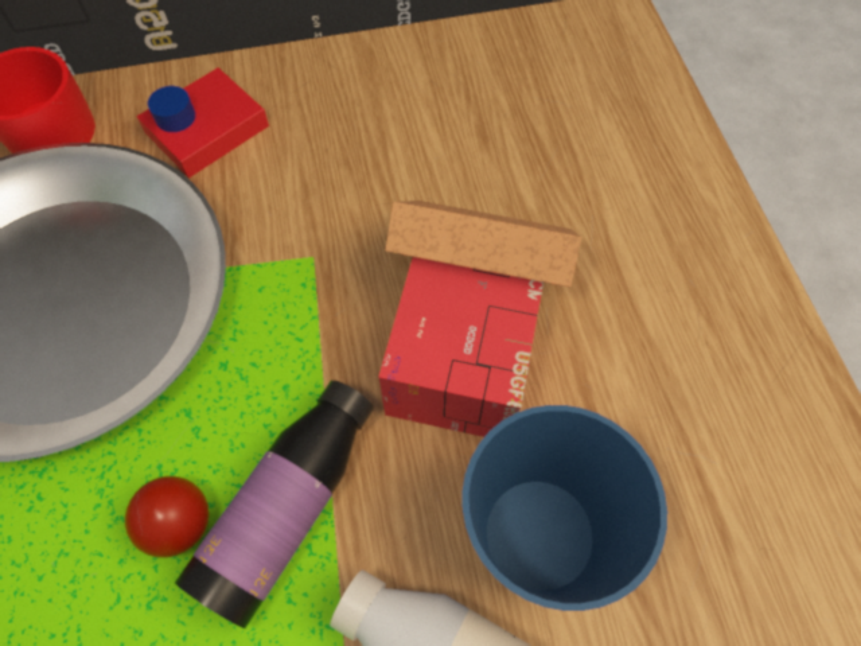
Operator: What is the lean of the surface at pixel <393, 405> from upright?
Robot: approximately 0 degrees
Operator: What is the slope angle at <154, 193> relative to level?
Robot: approximately 39 degrees
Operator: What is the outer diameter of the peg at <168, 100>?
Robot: approximately 1 in
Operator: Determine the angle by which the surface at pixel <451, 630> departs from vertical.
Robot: approximately 64 degrees
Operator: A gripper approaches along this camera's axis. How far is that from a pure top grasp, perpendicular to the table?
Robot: approximately 27 degrees
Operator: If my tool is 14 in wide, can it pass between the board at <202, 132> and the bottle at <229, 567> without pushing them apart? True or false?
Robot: false
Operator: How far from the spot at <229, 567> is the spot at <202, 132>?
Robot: approximately 12 in
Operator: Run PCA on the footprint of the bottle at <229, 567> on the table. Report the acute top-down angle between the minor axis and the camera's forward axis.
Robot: approximately 60 degrees
